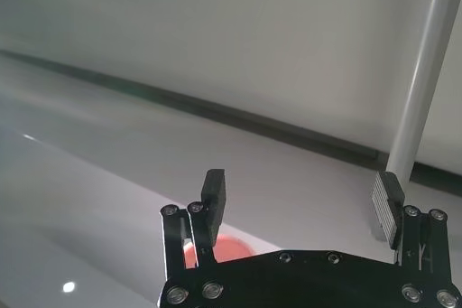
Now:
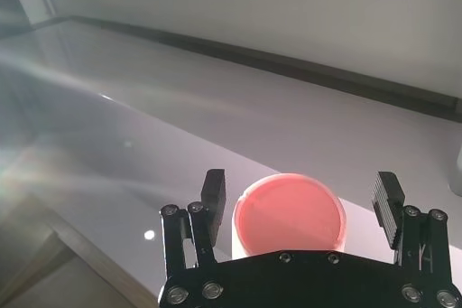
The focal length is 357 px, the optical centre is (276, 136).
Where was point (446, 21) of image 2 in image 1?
[365, 84]
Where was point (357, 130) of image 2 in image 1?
[289, 178]
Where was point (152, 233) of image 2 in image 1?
[72, 285]
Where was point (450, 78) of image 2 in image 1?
[371, 133]
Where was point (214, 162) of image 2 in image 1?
[148, 207]
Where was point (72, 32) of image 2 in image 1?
out of view
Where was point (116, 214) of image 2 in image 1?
[33, 264]
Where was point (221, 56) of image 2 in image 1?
[161, 101]
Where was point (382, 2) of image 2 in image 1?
[312, 64]
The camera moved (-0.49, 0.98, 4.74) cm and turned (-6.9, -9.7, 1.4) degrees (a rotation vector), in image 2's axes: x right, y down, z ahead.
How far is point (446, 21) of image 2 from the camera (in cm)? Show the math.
In image 1: (365, 84)
Lens distortion: small
Without the rotation = (365, 84) rotated by (6.9, 9.7, -1.4) degrees = (434, 31)
Shift in x = 434 − 446 = -12 px
Pixels from centre = 434 − 276 = 158 px
Depth = (focal length × move right − pixels from centre × move ahead) ÷ shift = (357 × (-0.49) − 158 × 4.74) ÷ (-12) = (-174.93 − 748.92) ÷ (-12) = -923.85 ÷ (-12) = 77.0 cm
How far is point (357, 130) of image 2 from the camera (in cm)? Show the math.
In image 1: (289, 178)
Lens distortion: small
Without the rotation = (289, 178) rotated by (6.9, 9.7, -1.4) degrees = (351, 134)
Shift in x = 351 − 357 = -6 px, too small to triangulate
Estimated depth ≈ 87.3 cm
